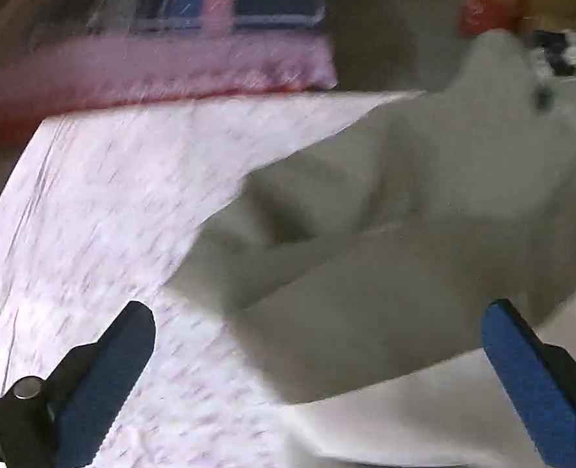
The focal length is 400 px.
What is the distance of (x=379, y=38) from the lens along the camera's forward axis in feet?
5.39

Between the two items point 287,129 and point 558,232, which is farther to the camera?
point 287,129

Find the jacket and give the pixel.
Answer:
[478, 258]

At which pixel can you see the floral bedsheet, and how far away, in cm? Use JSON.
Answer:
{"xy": [121, 206], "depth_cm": 28.4}

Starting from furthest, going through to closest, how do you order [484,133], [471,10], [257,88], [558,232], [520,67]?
[471,10]
[257,88]
[520,67]
[484,133]
[558,232]

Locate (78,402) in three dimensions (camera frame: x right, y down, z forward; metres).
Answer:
(-0.043, 0.035, 0.070)

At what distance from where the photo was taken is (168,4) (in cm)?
94.2

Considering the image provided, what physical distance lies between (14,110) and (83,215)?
1281mm

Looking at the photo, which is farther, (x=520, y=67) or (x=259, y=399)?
(x=520, y=67)

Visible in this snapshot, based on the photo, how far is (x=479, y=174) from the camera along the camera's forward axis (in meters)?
0.21

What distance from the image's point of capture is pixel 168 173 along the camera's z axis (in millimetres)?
297

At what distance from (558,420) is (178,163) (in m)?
0.29

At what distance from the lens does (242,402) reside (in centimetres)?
20.4

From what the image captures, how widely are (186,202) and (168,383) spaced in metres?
0.13

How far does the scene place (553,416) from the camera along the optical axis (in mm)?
64

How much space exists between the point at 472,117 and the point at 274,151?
0.481 feet

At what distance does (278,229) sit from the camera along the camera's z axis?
0.21 metres

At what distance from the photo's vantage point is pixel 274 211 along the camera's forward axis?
21.5cm

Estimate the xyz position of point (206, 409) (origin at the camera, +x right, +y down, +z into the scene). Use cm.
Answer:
(-4.5, 9.7, 20.2)
